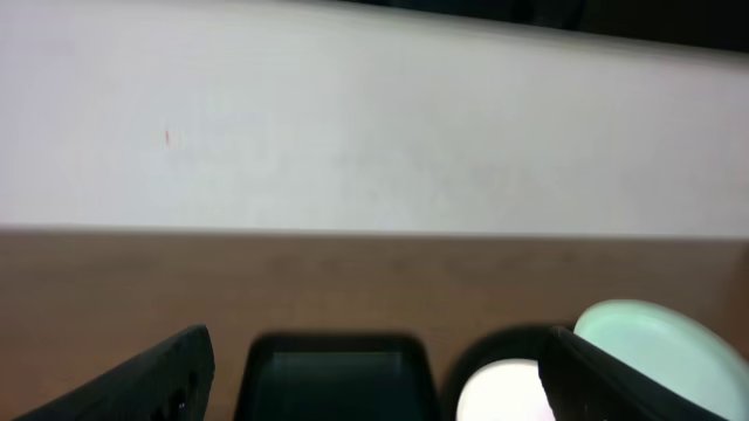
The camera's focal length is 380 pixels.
### Give me the range from the camera to the white plate at (502, 391). (in centimetres) Leave out the unit.
40.7

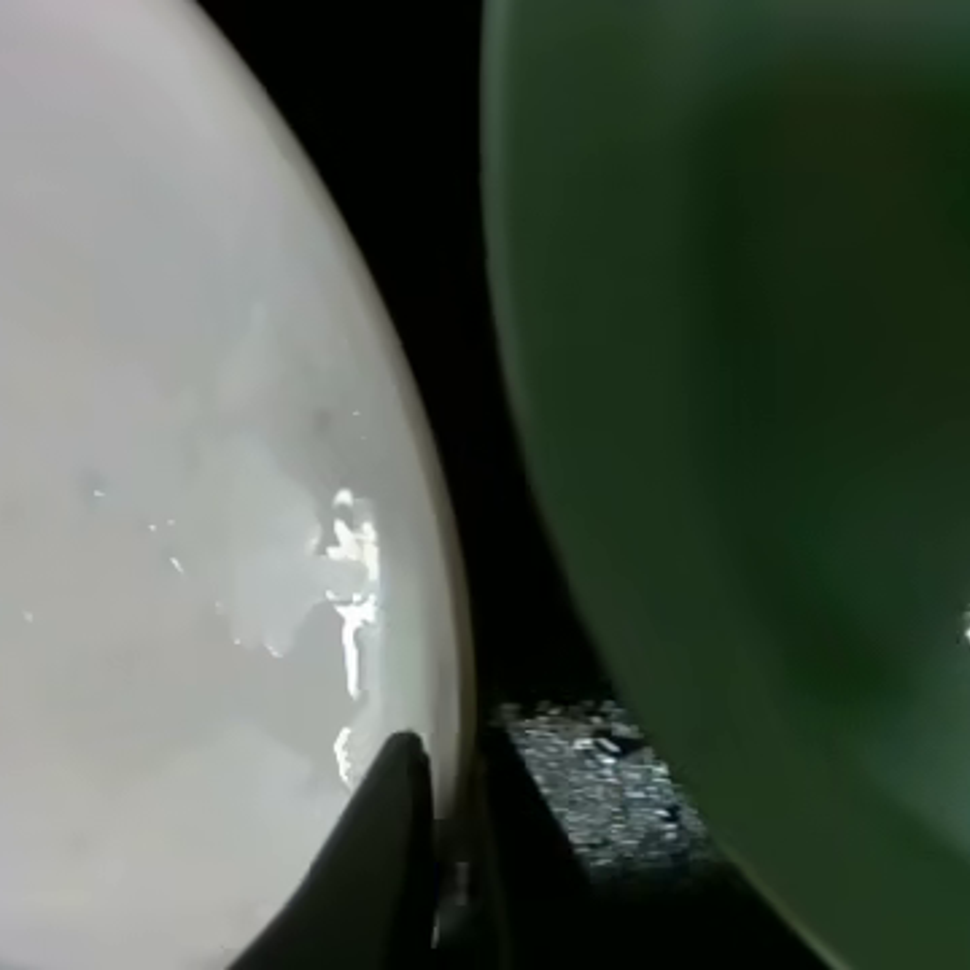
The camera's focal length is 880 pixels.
### Give me the range from the camera to the mint plate at (847, 405). (in centimetres) Leave out the unit.
7.1

